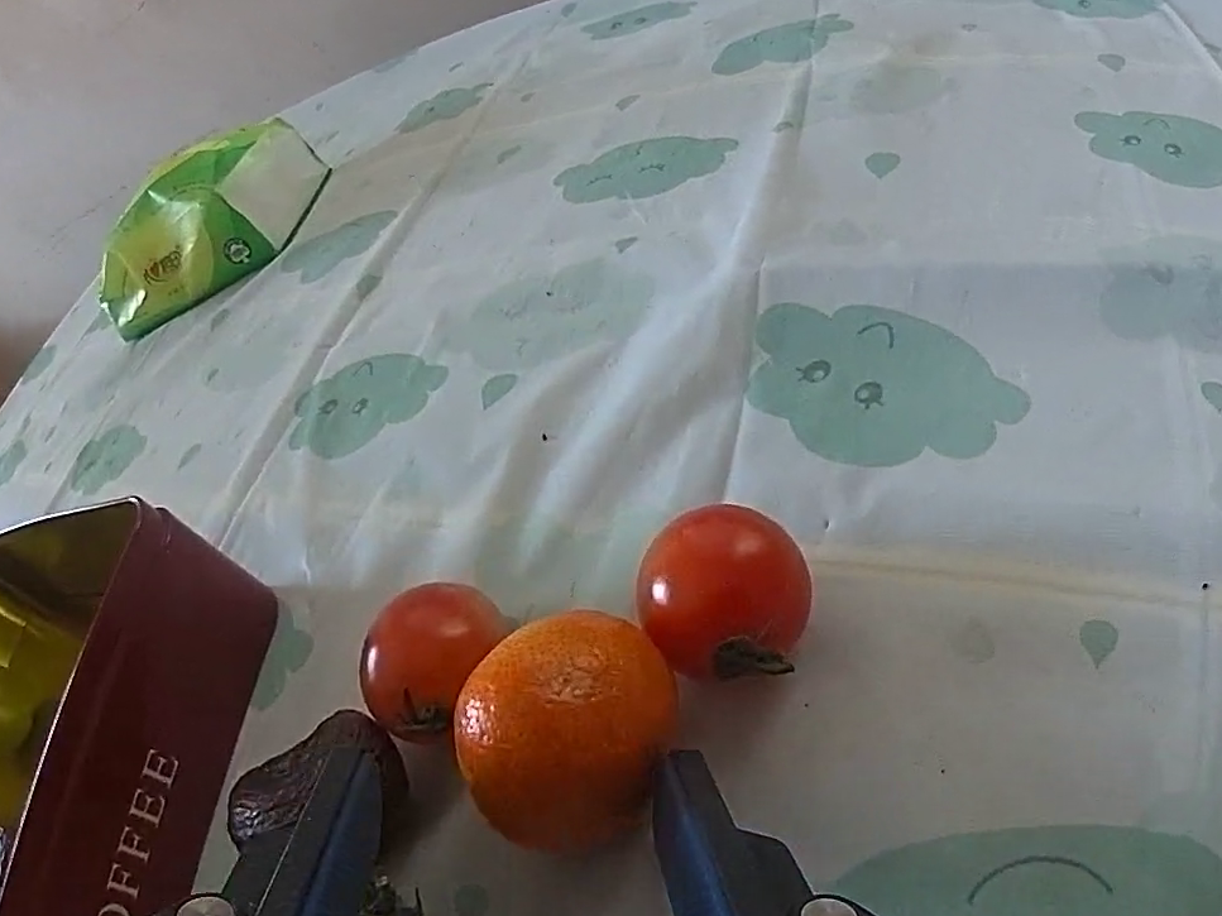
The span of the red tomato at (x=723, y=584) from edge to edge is thirty millimetres.
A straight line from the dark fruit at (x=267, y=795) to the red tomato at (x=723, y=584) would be ninety-five millimetres long.
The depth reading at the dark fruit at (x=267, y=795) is one hundred forty-three millimetres.
